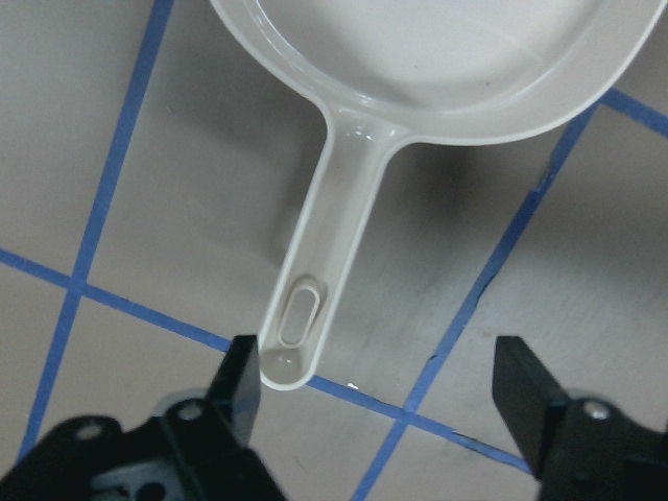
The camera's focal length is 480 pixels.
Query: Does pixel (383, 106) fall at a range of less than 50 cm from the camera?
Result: Yes.
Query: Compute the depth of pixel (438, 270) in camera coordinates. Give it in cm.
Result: 31.8 cm.
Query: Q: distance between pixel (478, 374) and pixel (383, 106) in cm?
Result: 19.0 cm.
